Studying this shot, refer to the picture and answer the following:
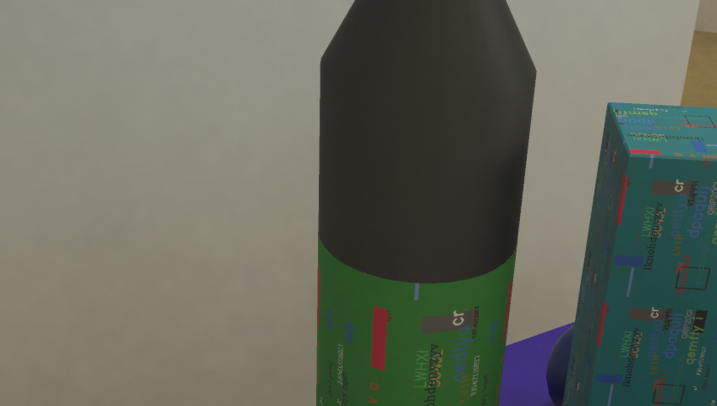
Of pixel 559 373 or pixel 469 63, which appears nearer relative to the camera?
pixel 469 63

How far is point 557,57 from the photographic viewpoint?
0.900 meters

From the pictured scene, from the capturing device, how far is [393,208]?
0.399m

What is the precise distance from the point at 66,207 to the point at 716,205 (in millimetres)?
471

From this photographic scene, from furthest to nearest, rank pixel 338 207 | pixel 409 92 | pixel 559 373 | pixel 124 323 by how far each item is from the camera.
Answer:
1. pixel 124 323
2. pixel 559 373
3. pixel 338 207
4. pixel 409 92

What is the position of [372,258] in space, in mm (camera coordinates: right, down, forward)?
(6, 22, 413)

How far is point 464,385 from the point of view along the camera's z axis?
44.3cm

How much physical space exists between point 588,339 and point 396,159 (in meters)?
0.129

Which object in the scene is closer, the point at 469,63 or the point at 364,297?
the point at 469,63

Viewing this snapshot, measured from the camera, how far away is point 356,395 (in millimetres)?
448

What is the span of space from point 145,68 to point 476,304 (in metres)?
0.365

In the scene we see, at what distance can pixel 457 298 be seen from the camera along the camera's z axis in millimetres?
419

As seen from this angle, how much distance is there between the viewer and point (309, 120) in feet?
2.593

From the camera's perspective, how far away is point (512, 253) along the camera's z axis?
0.434 meters

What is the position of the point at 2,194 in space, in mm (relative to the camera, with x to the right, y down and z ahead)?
(-240, -6, 686)

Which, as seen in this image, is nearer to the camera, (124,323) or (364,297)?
(364,297)

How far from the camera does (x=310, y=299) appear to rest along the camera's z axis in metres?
0.867

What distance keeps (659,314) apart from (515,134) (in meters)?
0.096

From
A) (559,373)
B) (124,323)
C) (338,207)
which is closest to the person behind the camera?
(338,207)

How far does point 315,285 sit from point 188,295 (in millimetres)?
117

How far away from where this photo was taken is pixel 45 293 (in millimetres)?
734

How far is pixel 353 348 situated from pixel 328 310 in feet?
0.066

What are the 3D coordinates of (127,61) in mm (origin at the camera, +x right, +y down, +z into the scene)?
(-157, -96, 693)
